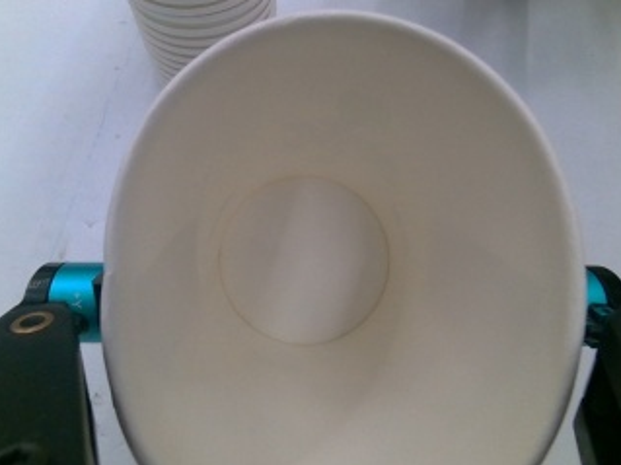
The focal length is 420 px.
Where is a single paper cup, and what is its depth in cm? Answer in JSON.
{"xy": [331, 263], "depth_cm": 12.0}
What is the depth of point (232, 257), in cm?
12.1
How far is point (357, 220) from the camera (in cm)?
12.6
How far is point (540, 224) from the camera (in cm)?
7.5
